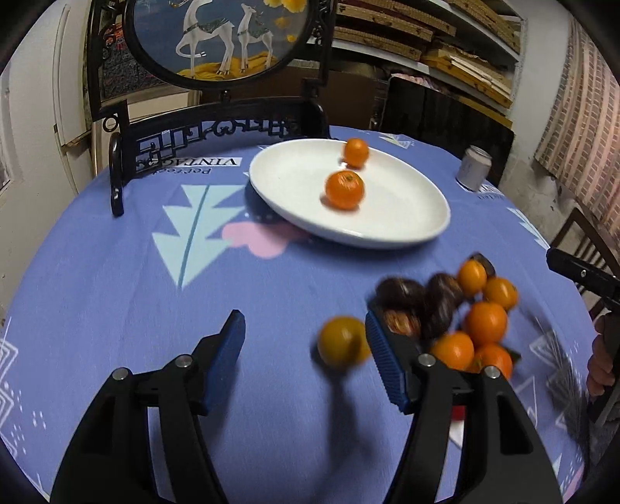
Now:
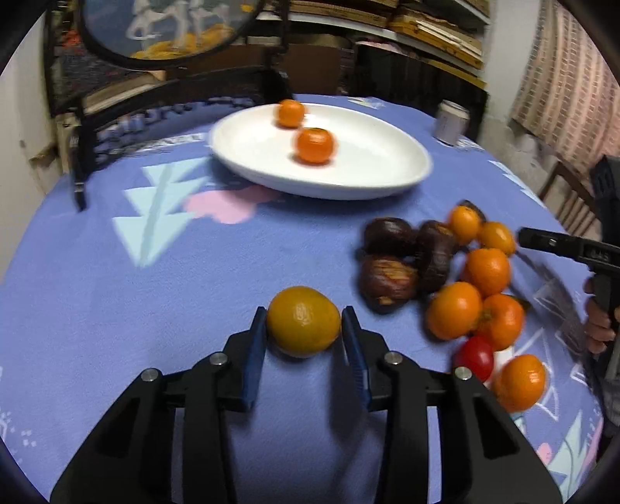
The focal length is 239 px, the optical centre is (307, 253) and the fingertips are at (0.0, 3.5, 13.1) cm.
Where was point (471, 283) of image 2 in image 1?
[468, 334]
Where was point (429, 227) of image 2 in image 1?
[440, 279]
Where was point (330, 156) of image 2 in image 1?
[359, 203]
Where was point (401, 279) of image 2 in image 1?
[407, 330]
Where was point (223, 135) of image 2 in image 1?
[262, 168]
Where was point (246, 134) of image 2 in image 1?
[282, 169]
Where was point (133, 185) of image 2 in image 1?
[172, 202]
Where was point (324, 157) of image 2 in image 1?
[354, 203]
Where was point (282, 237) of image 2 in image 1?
[309, 277]
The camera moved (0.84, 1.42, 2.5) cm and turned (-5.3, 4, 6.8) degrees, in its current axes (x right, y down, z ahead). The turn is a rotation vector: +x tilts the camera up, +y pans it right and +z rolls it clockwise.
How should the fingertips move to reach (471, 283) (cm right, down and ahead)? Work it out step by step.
Match in image 1: (468, 334)
Lens distortion: too large to triangulate
Depth ≈ 14.3 cm
Right of the camera ≈ 12.0 cm
Down from the camera ≈ 2.2 cm
From the fingertips = (right, down, depth) - fingertips = (12.0, 2.2, 14.3) - (0.0, 3.5, 13.1) = (12.0, -1.3, 1.2) cm
Between the fingers? no
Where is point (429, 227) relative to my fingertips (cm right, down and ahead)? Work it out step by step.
Match in image 1: (440, 279)
Lens distortion: too large to triangulate
Depth ≈ 17.3 cm
Right of the camera ≈ 9.8 cm
Down from the camera ≈ -2.1 cm
From the fingertips = (right, down, depth) - fingertips = (9.8, -2.1, 17.3) - (0.0, 3.5, 13.1) = (9.8, -5.6, 4.2) cm
Between the fingers? no
